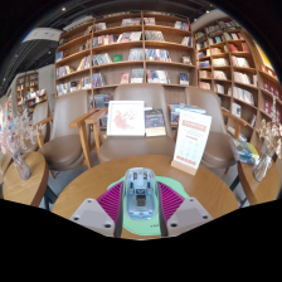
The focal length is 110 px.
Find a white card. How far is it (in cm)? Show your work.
Location: (126, 117)
Opposite edges: (107, 118), (144, 118)
Apparent span = 144 − 107 = 37 px
True span ≈ 29.4 cm
Distance from the camera = focal length × true span ÷ apparent span = 110 × 29.4 ÷ 37 = 87.4 cm
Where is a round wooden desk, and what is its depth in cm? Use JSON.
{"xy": [88, 180], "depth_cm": 34.6}
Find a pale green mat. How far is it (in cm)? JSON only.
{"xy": [149, 228], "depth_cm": 20.5}
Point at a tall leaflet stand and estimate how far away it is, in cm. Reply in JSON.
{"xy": [190, 139], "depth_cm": 33.6}
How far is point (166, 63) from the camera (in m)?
1.45
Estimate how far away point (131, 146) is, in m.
0.71
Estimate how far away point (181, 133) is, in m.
0.35
